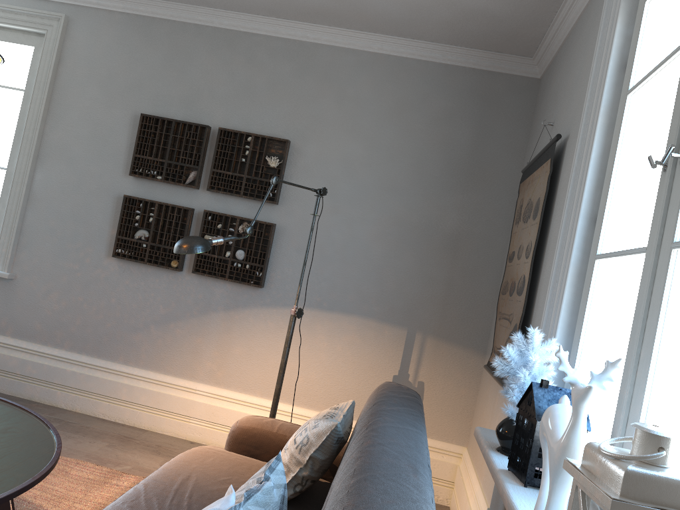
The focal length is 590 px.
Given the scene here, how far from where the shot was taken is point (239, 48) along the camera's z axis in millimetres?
3865

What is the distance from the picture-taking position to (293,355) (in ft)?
12.2

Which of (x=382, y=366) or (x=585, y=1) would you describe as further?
(x=382, y=366)

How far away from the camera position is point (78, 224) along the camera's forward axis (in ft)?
12.9

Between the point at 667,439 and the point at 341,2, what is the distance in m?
3.01

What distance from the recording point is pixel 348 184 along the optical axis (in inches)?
147

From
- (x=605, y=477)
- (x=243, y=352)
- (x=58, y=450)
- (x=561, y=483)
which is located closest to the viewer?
(x=605, y=477)

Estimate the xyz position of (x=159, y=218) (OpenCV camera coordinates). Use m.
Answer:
(-1.18, -0.21, 3.84)

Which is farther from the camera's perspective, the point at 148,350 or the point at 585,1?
the point at 148,350

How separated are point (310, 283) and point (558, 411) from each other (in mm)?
2529

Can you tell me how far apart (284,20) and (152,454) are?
2.75m

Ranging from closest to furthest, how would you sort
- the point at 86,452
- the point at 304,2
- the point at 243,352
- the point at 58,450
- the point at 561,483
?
the point at 561,483
the point at 58,450
the point at 86,452
the point at 304,2
the point at 243,352

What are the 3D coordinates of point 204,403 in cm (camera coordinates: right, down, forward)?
(-85, 96, 371)

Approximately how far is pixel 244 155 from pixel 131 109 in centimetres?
86

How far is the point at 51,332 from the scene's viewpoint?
3.91 m

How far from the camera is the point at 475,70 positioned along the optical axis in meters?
3.68

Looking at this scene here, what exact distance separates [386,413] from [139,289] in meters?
2.47

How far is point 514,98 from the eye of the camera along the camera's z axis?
3640mm

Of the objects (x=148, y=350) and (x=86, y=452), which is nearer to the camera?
(x=86, y=452)

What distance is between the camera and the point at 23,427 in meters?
2.04

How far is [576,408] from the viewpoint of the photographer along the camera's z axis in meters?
1.18

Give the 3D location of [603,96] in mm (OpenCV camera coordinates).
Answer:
(919, -540, 2056)

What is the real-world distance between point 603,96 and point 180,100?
8.97 ft
